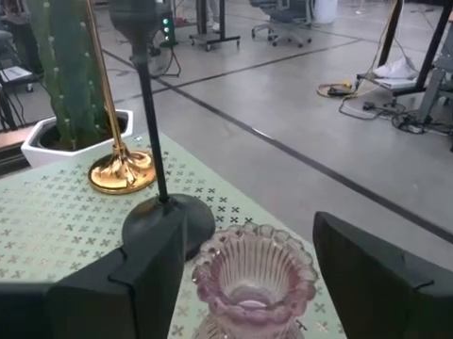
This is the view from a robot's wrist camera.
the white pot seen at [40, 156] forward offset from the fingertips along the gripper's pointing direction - 0.243 m
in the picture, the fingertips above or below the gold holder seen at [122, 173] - below
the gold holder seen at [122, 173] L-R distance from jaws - 0.098 m to the left
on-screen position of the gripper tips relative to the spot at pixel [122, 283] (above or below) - above
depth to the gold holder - 0.270 m
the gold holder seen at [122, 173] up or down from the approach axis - down
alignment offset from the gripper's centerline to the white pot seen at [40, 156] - 0.222 m to the left / 0.052 m down
